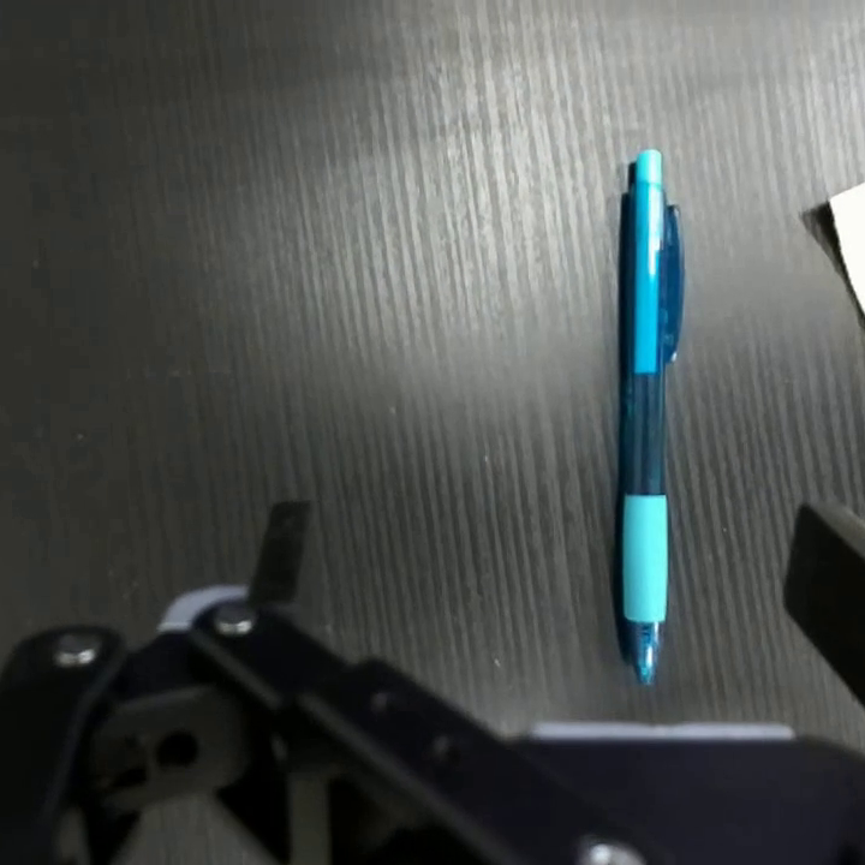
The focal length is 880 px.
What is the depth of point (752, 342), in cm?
23.4
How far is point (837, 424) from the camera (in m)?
0.236
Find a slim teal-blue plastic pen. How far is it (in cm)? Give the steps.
Location: (645, 419)
Edge pixels: (643, 682), (653, 150)
Size in pixels = sqrt((653 - 643)^2 + (682 - 150)^2) = 532 px
True size ≈ 13.8 cm
Depth = focal length * true size / size in pixels = 880 * 13.8 / 532 = 22.8 cm
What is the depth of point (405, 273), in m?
0.226
